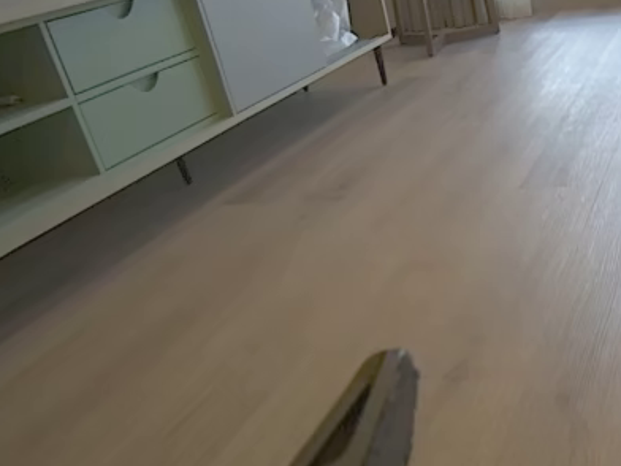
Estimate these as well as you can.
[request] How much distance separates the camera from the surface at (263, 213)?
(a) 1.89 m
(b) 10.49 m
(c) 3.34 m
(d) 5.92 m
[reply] (a) 1.89 m
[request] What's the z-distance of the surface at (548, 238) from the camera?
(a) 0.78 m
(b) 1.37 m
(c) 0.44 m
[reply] (b) 1.37 m
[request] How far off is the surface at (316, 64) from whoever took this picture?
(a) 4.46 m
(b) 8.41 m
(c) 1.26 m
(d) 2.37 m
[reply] (d) 2.37 m
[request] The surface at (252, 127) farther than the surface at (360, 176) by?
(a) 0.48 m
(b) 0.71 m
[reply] (b) 0.71 m
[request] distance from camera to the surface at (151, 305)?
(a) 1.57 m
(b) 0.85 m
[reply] (a) 1.57 m
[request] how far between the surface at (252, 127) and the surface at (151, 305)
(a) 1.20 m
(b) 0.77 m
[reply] (a) 1.20 m
